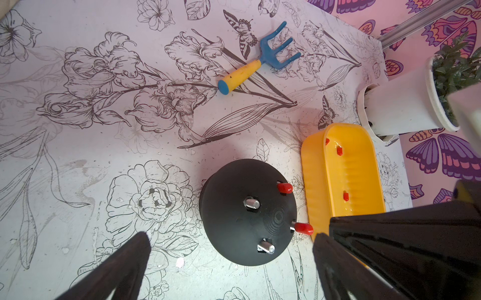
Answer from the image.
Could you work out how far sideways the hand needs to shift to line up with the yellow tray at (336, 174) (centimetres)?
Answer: right by 24.5 centimetres
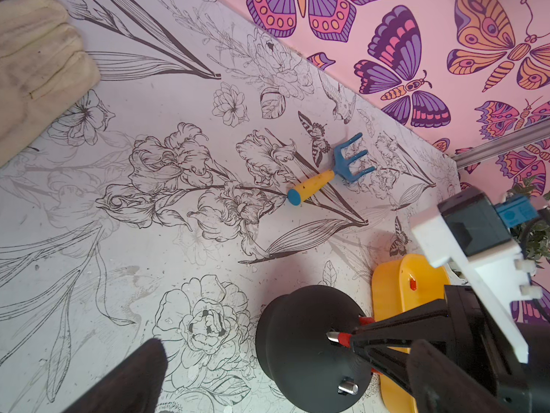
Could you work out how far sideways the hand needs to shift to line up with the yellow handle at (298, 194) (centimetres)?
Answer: right by 1.6 centimetres
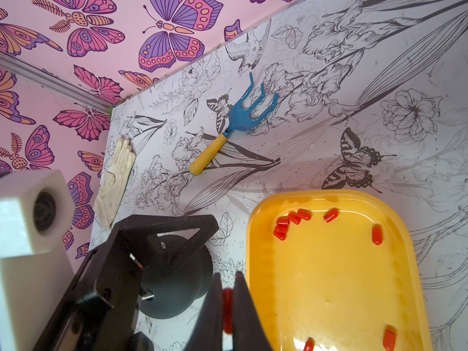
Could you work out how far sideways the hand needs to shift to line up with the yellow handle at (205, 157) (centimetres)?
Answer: left by 4.5 centimetres
